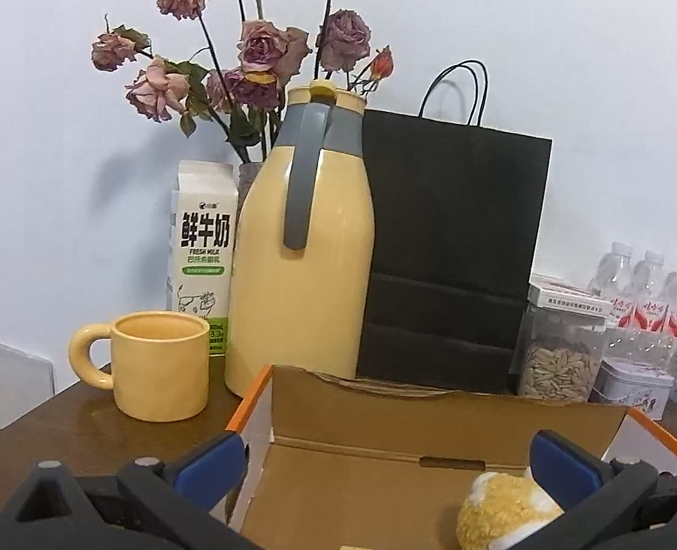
is the seed jar at pixel column 562, row 352 behind the open cardboard box at pixel column 439, row 421 depth-wise
yep
If I'm looking through this camera, how far away is the black paper bag at pixel column 451, row 271 in inches? Tell me briefly.
20.6 inches, roughly.
How much distance separates the camera from the milk carton at pixel column 204, row 259 in inches? Tell me briefly.
I'd say 20.1 inches.
camera-to-surface at column 336, row 262 minus camera-to-yellow mug at pixel column 159, row 364 in inches? Tell me briefly.
Close to 2.2 inches.
How far is it from the seed jar at pixel column 562, row 352 over to the yellow mug at pixel column 159, row 364 in inches? Tell me briefly.
It's about 17.7 inches.
